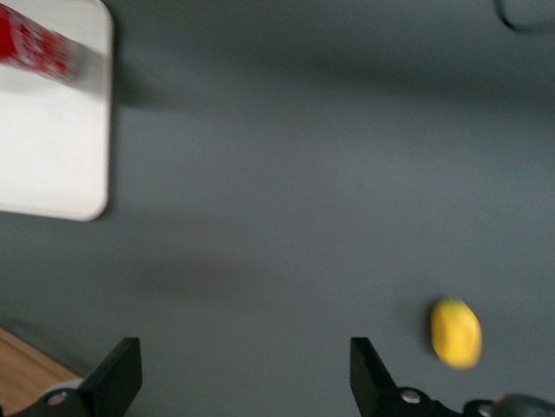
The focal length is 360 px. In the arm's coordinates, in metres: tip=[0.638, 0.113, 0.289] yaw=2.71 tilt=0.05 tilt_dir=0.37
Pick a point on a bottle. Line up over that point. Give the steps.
Bottle: pixel (19, 39)
Where the gripper would land: (265, 224)
Gap right in the picture ≈ -0.216 m
Gap up in the picture ≈ 0.194 m
Picture right, in the arm's axes = (cos(yaw), sin(yaw)) = (cos(2.71), sin(2.71)) = (-0.908, 0.418)
Picture up, in the arm's axes = (-sin(yaw), cos(yaw)) = (-0.418, -0.908)
Move = gap right × picture right + gap up × picture up = -0.216 × (-0.908, 0.418) + 0.194 × (-0.418, -0.908) = (0.115, -0.266) m
Target = tip + move = (0.638, 0.113) + (0.115, -0.266) = (0.753, -0.153) m
Distance to move = √(0.115² + (-0.266)²) = 0.290 m
Lined up before the move (within 0.02 m)? 0.290 ≥ 0.02, so no
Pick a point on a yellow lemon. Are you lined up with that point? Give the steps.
Yellow lemon: pixel (454, 333)
Where the gripper would land: (265, 224)
Gap right in the picture ≈ 0.229 m
Gap up in the picture ≈ -0.130 m
Picture right, in the arm's axes = (cos(yaw), sin(yaw)) = (cos(2.71), sin(2.71)) = (-0.908, 0.418)
Picture up, in the arm's axes = (-sin(yaw), cos(yaw)) = (-0.418, -0.908)
Move = gap right × picture right + gap up × picture up = 0.229 × (-0.908, 0.418) + (-0.130) × (-0.418, -0.908) = (-0.154, 0.214) m
Target = tip + move = (0.638, 0.113) + (-0.154, 0.214) = (0.484, 0.327) m
Distance to move = √((-0.154)² + 0.214²) = 0.264 m
Lined up (within 0.02 m)? 0.264 ≥ 0.02, so no
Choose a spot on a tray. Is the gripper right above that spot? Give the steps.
Tray: pixel (29, 139)
Where the gripper would land: (265, 224)
Gap right in the picture ≈ -0.296 m
Gap up in the picture ≈ 0.114 m
Picture right, in the arm's axes = (cos(yaw), sin(yaw)) = (cos(2.71), sin(2.71)) = (-0.908, 0.418)
Picture up, in the arm's axes = (-sin(yaw), cos(yaw)) = (-0.418, -0.908)
Move = gap right × picture right + gap up × picture up = -0.296 × (-0.908, 0.418) + 0.114 × (-0.418, -0.908) = (0.221, -0.227) m
Target = tip + move = (0.638, 0.113) + (0.221, -0.227) = (0.859, -0.114) m
Distance to move = √(0.221² + (-0.227)²) = 0.317 m
Lined up (within 0.02 m)? 0.317 ≥ 0.02, so no
